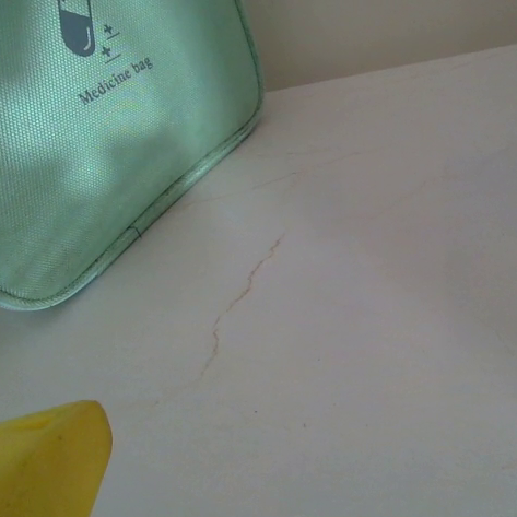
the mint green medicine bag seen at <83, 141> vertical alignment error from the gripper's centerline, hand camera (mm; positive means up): +29
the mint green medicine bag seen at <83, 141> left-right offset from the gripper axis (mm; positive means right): -131
